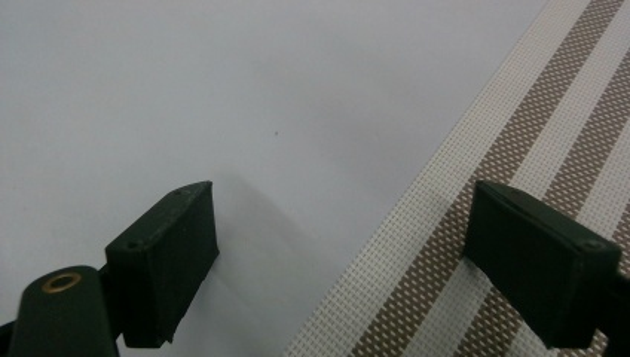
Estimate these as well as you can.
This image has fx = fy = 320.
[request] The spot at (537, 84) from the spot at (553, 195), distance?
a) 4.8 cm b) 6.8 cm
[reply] a
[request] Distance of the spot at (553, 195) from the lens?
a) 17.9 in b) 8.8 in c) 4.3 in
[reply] c
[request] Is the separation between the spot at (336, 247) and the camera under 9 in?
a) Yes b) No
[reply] a
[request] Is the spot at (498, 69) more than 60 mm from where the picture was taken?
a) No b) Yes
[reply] b
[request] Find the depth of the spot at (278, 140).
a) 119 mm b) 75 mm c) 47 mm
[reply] a
